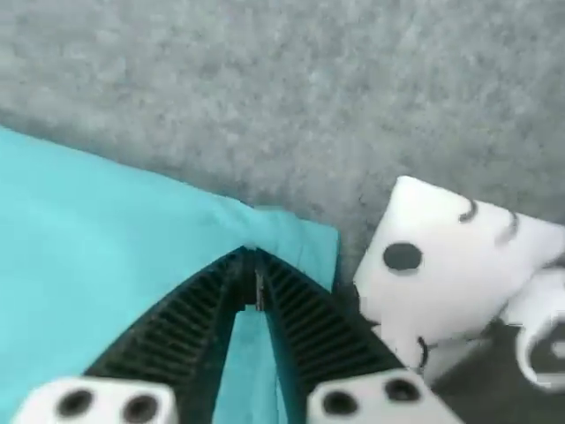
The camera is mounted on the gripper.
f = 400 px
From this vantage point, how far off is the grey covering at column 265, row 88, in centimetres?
Maybe 11.4 cm.
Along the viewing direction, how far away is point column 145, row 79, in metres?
I'd say 0.113 m.
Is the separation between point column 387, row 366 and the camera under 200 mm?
yes
